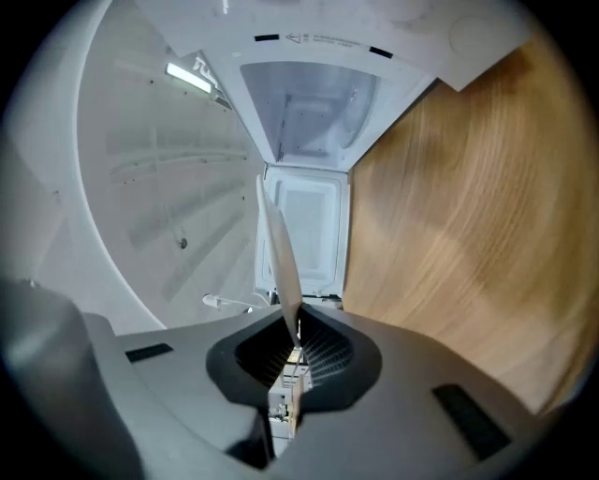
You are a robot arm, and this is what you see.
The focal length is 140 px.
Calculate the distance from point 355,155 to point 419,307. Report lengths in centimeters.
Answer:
Around 31 cm
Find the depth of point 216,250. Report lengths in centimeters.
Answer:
Around 400 cm
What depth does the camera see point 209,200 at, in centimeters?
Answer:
Around 352 cm
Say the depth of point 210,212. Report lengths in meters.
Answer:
Around 3.63 m
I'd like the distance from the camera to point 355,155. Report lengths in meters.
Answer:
Around 0.28 m
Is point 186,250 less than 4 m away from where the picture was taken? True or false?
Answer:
True
